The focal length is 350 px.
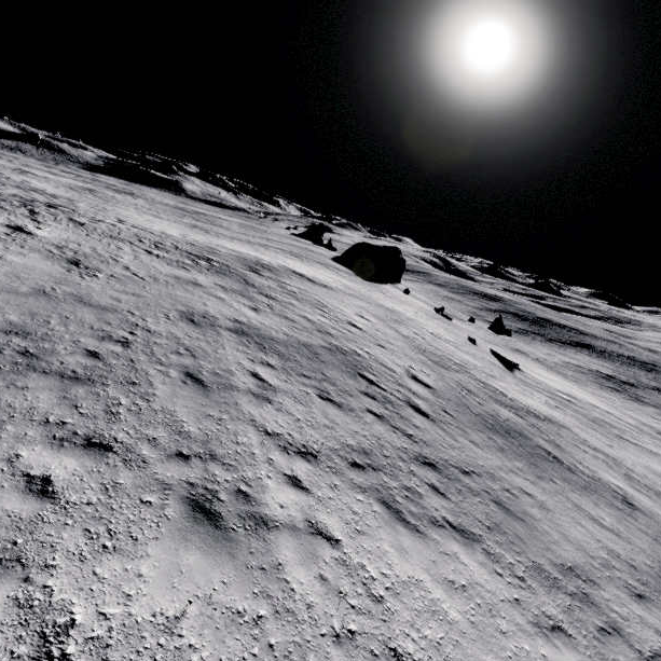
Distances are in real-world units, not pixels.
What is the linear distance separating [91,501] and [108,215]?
32.1 meters

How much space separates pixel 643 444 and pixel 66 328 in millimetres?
33557

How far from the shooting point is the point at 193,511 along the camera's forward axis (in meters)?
5.54

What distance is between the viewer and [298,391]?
34.8 feet

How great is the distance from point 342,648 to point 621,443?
24.9 m

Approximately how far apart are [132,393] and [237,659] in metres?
5.47

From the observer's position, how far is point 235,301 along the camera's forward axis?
1650 centimetres

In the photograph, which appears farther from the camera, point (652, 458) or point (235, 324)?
point (652, 458)

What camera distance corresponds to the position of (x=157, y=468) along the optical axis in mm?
6050

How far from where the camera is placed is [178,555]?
4835 millimetres

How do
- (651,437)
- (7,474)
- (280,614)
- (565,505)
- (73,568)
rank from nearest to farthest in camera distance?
(73,568) < (280,614) < (7,474) < (565,505) < (651,437)

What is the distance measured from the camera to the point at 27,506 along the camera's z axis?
4.70 metres

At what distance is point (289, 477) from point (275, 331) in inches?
315

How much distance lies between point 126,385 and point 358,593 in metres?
6.27

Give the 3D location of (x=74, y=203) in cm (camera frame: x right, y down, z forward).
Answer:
(-2528, -1258, 3406)

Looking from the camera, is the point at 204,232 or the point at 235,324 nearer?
the point at 235,324

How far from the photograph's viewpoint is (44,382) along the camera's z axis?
7.00 metres

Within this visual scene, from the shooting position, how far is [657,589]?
9.35 metres

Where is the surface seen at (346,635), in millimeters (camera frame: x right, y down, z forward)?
(220, 4171, 4746)

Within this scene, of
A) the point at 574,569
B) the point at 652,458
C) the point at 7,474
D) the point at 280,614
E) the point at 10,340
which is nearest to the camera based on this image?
the point at 280,614

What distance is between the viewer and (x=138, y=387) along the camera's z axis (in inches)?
310

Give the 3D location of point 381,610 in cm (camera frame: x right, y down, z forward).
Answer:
(78, 430, 532)

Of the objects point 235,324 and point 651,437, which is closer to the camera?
point 235,324
